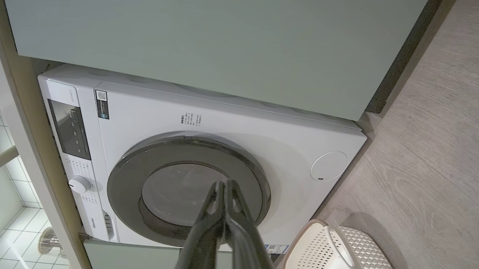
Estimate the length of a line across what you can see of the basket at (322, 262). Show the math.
Real size ≈ 29.5 cm
Edge pixels: (283, 262), (388, 262)
Size in the image = 388 - 283 = 105 px
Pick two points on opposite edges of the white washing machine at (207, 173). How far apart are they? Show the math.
Real size ≈ 82.3 cm
Edge pixels: (58, 147), (326, 195)
Size in the image = sqrt((326 - 58)^2 + (195 - 147)^2) = 272 px
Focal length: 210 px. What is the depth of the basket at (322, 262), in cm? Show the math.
Distance from the camera = focal length * real size / size in the image = 210 * 29.5 / 105 = 59.0 cm
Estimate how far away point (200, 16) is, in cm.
38.2
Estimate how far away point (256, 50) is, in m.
0.422
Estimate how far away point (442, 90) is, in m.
0.413
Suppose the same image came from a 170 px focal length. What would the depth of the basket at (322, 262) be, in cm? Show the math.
Distance from the camera = focal length * real size / size in the image = 170 * 29.5 / 105 = 47.8 cm
